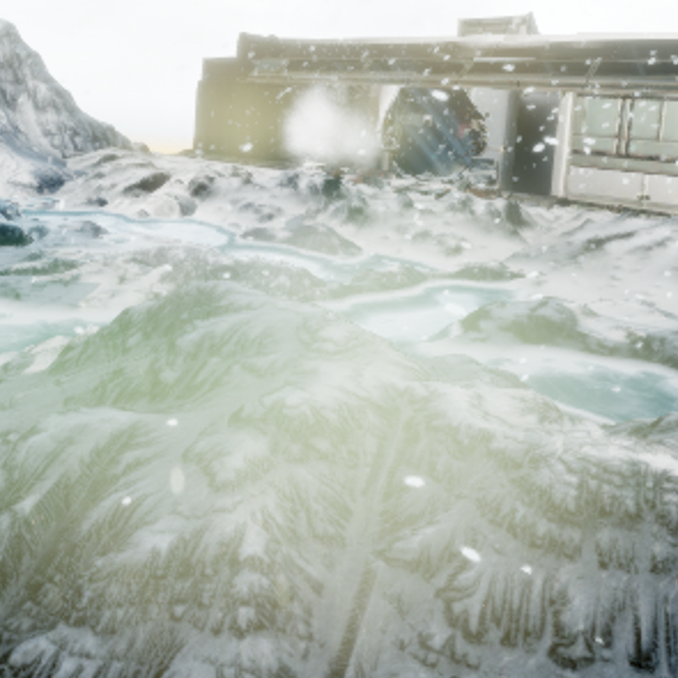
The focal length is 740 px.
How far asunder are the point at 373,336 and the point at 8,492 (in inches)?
105

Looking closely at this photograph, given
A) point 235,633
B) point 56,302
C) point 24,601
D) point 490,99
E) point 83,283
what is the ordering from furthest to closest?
point 490,99, point 83,283, point 56,302, point 24,601, point 235,633

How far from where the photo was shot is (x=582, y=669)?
331 centimetres

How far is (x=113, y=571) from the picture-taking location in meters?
3.57

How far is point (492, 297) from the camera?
44.6 ft

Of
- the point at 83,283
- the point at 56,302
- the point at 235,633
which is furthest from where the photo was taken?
the point at 83,283

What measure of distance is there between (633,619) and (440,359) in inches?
226

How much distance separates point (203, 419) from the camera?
4.55 m

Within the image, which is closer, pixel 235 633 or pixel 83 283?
pixel 235 633

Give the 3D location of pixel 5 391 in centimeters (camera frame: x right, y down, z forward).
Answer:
(-310, 46, 682)

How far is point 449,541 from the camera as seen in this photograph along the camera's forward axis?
3.82 metres

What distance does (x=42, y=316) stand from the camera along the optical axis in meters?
10.0

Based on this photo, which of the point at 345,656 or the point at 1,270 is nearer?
the point at 345,656

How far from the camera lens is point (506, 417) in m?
4.71

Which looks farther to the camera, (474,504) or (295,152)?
(295,152)

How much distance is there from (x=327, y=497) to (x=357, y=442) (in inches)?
16.9

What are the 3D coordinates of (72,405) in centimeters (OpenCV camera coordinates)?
(-206, 48, 572)

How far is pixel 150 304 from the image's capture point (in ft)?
23.3

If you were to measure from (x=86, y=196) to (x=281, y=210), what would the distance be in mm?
5981

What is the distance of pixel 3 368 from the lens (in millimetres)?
7690

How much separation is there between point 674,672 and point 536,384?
6.48 meters

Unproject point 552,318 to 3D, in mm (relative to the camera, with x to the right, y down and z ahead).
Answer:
(2980, -386, 10862)

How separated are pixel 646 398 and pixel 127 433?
7180mm
